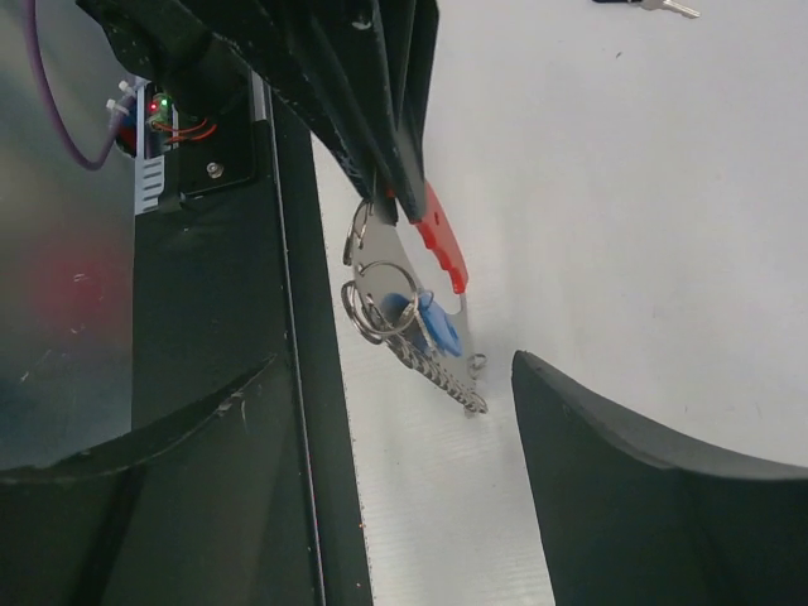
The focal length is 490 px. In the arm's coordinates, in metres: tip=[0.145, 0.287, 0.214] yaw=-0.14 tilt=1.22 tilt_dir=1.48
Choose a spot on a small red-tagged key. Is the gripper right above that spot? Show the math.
Small red-tagged key: pixel (436, 232)
Spot straight below the gripper: (444, 431)
Offset right in the image ≈ 0.008 m
Offset up in the image ≈ 0.071 m
Image right, in the arm's axes = (cos(yaw), sin(yaw)) = (cos(-0.14), sin(-0.14)) = (0.990, -0.140)
Image up, in the arm's axes = (-sin(yaw), cos(yaw)) = (0.140, 0.990)
Move = offset right × image right + offset up × image up = 0.008 × (0.990, -0.140) + 0.071 × (0.140, 0.990) = (0.018, 0.069) m
Target = tip + move = (0.145, 0.287) + (0.018, 0.069) = (0.163, 0.356) m
Distance to move = √(0.018² + 0.069²) = 0.071 m
Lined up (within 0.02 m)? 0.071 ≥ 0.02, so no
